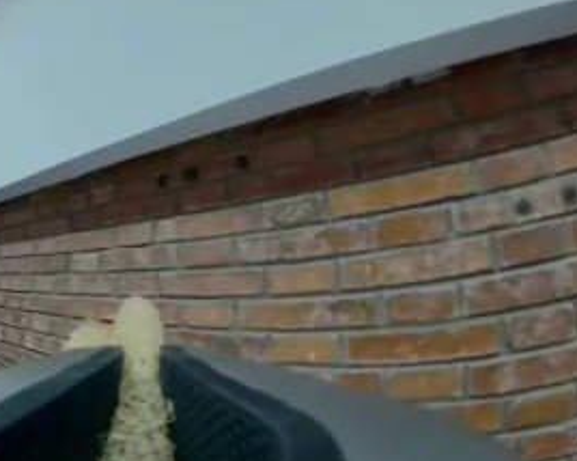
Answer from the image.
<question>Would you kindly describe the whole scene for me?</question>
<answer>A brick wall in shades of red, brown and orange fills much of the view, with a plain pale grey-blue area above it. At the bottom, dark gripper fingers are on either side of a pale yellow object with a rough, fibrous texture.</answer>
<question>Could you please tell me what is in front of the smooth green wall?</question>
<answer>The wall is actually reddish-brown brick.</answer>
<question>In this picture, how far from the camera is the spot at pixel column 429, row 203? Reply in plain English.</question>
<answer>About 53.8 centimeters from the camera.</answer>
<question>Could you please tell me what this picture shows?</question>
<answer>It shows a pale yellow, rough-textured object between dark gripper fingers, with a brick wall behind it.</answer>
